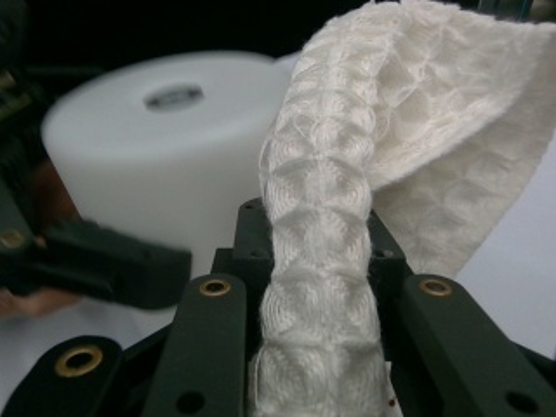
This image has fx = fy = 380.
- What's the depth to the cloth at (339, 218)? Report lengths in meters. Just the number.
= 0.075
- Please determine whether the surface at (482, 271) is closer to the camera than the surface at (157, 275). (yes/no)
= No
- Q: distance between the surface at (11, 360) and the cloth at (339, 218)? Report lengths in meters. Just the number.
= 0.236
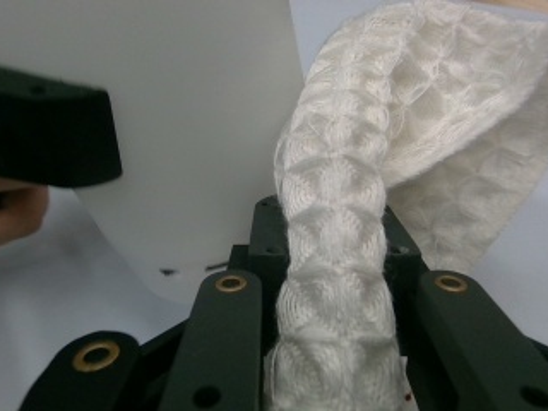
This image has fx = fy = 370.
- What's the depth to the cloth at (440, 110)? Report lengths in meters. Just the number.
= 0.100
- Please determine whether the surface at (29, 244) is closer to the camera than the surface at (254, 154). (yes/no)
= No
- Q: distance between the cloth at (440, 110) and the surface at (141, 214)? Report lengths in meters. Just the number.
= 0.097
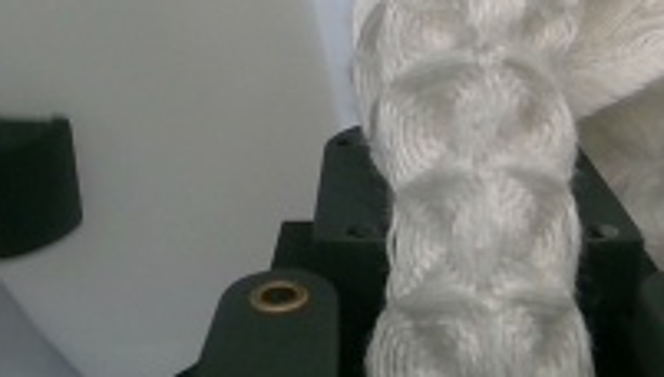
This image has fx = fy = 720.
- What's the depth to the surface at (619, 329)? Report lengths in meters. Just the number.
= 0.078
- Q: distance between the surface at (239, 249) and the surface at (335, 236)? Report lengths in meters. Just the number.
= 0.076
